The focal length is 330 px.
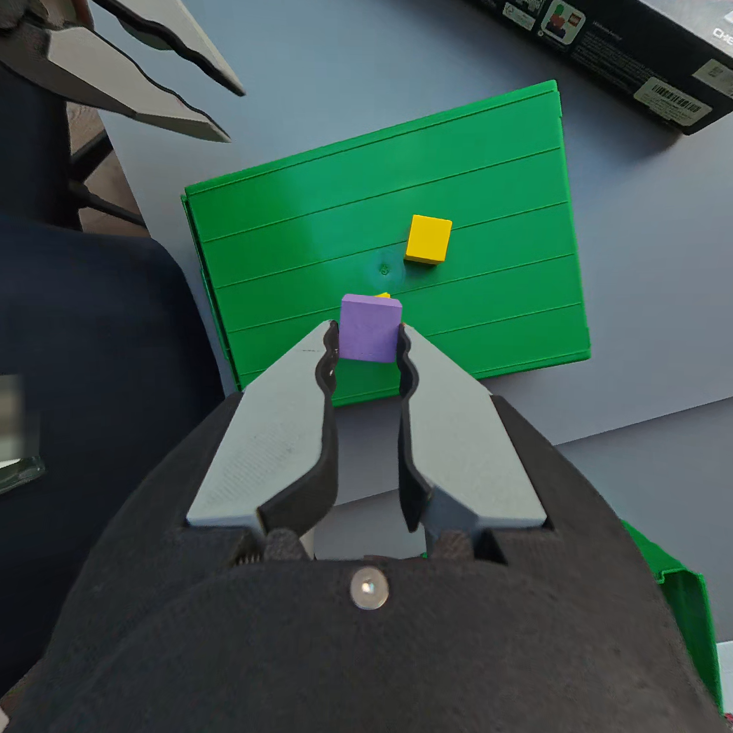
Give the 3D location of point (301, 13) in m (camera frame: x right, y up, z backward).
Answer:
(-0.060, 0.328, -0.301)

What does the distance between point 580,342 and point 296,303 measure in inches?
8.21

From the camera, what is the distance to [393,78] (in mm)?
305

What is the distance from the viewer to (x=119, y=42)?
1.046 feet

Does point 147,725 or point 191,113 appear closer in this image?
point 147,725

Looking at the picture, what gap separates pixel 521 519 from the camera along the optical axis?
0.064m

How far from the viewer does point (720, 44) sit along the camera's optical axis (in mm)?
219

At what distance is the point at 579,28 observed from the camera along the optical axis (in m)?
0.254

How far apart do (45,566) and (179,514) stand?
0.826 feet

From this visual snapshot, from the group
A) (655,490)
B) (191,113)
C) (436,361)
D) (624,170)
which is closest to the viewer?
(436,361)

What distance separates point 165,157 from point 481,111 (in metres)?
0.309

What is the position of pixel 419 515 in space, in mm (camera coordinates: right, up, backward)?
(12, -34, -76)

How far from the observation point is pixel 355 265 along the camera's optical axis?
0.239 m

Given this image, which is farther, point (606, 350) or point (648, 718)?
point (606, 350)

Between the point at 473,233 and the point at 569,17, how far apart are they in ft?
0.648

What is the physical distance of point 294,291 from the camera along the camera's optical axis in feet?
0.811

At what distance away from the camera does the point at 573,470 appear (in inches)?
2.89

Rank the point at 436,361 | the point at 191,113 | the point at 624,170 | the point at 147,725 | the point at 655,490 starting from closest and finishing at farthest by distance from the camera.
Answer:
the point at 147,725, the point at 436,361, the point at 191,113, the point at 624,170, the point at 655,490

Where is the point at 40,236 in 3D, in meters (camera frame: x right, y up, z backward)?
(-0.249, 0.099, -0.252)

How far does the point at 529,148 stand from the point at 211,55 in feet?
0.714

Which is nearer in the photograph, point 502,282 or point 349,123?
point 502,282

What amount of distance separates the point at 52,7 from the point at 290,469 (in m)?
0.295

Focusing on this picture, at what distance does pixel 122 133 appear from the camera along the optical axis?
335 millimetres
